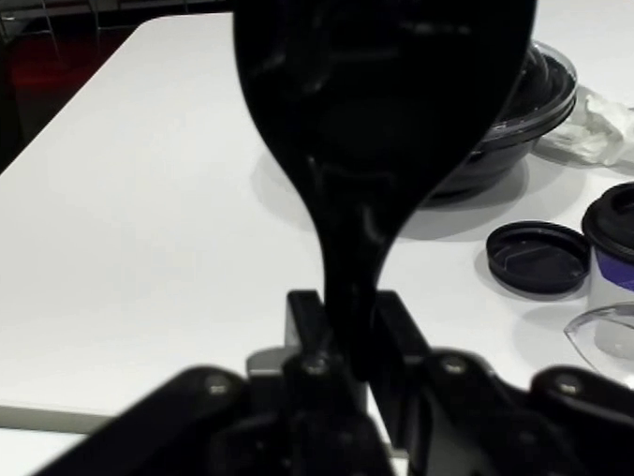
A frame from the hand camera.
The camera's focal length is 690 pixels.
camera-to-spot at (44, 321) distance = 0.557 m
the spot at (217, 44) depth estimate = 1.090 m
the spot at (33, 111) depth value = 2.647 m
the spot at (44, 321) to the spot at (632, 192) dist = 0.450 m
which farther the spot at (139, 348) or the spot at (306, 256) = The spot at (306, 256)
estimated 3D distance, the spot at (217, 44) to the spot at (33, 111) = 1.851 m
the spot at (240, 245)-the spot at (632, 192) closer to camera = The spot at (632, 192)
